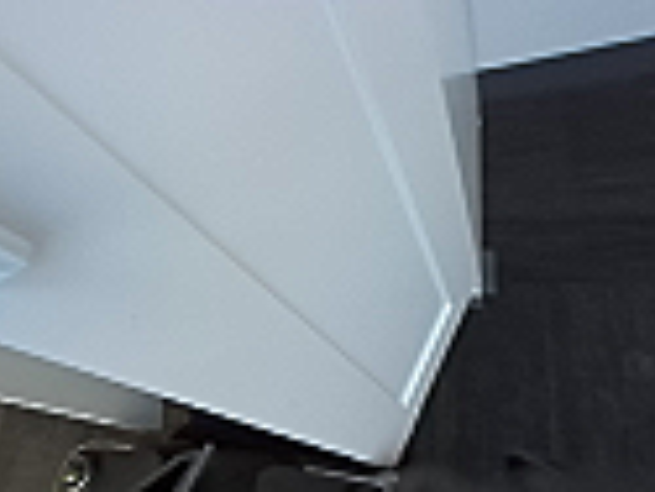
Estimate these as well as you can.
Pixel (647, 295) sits 877 mm from the camera.
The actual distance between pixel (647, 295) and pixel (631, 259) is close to 73 mm.
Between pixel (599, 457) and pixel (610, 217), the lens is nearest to pixel (599, 457).
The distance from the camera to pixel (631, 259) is 911 mm.
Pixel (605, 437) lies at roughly 823 mm from the camera.
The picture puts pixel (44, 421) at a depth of 1209 mm.
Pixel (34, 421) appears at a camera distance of 1218 mm.
